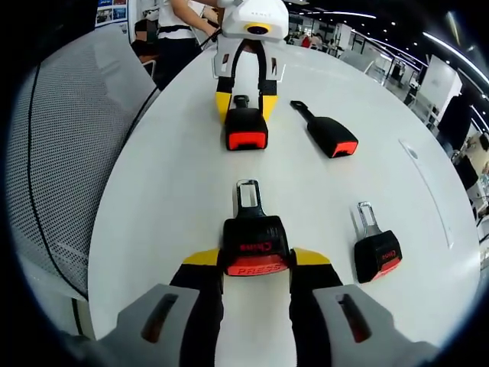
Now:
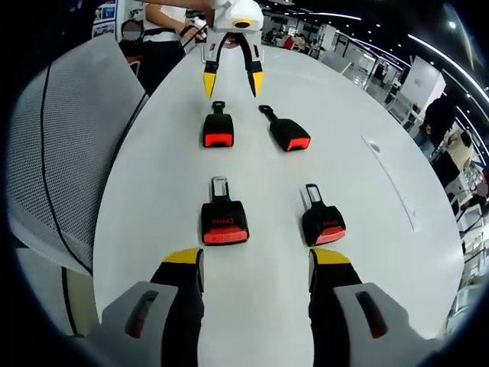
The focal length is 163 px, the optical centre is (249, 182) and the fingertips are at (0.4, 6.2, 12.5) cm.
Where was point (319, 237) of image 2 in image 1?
[377, 274]
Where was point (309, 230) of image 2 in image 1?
[365, 265]
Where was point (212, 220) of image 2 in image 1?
[239, 246]
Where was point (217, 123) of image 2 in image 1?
[243, 119]
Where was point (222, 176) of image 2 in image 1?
[251, 179]
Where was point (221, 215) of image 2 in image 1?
[252, 239]
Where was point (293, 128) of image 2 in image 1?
[338, 129]
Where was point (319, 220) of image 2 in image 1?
[378, 253]
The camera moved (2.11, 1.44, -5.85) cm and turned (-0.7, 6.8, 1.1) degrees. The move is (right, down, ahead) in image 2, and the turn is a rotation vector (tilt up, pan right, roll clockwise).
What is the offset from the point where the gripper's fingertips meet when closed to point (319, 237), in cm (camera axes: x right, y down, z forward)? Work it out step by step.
Same point in image 1: (377, 274)
Lens distortion: too large to triangulate
Estimated depth ~ 16.2 cm
Right of the camera ~ 7.8 cm
Down from the camera ~ 6.1 cm
From the fingertips = (right, down, depth) - fingertips = (7.8, 6.1, 16.2) - (0.4, 6.2, 12.5) = (7.4, -0.1, 3.7) cm
Is that point where the fingertips would close? no
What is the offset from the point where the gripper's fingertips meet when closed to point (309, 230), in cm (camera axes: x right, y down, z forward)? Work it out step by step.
Same point in image 1: (365, 265)
Lens distortion: too large to triangulate
Estimated depth ~ 17.4 cm
Right of the camera ~ 7.0 cm
Down from the camera ~ 5.6 cm
From the fingertips = (right, down, depth) - fingertips = (7.0, 5.6, 17.4) - (0.4, 6.2, 12.5) = (6.6, -0.6, 4.9) cm
Is that point where the fingertips would close? no
